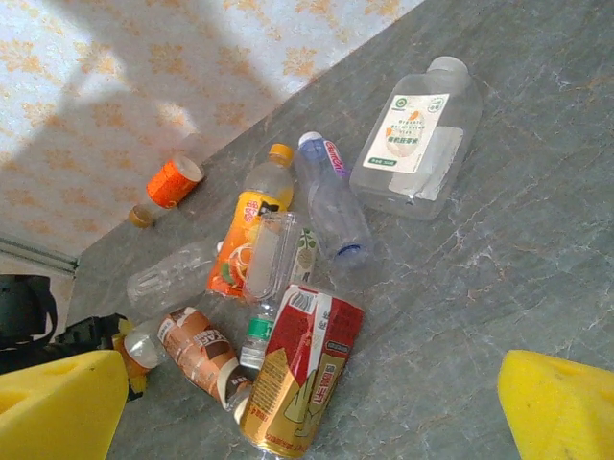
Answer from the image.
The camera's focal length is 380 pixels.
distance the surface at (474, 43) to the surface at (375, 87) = 0.12 meters.
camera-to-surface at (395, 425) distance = 0.31 meters.
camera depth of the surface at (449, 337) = 0.31 meters.
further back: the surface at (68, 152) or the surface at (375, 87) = The surface at (68, 152).
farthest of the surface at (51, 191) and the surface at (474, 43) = The surface at (51, 191).
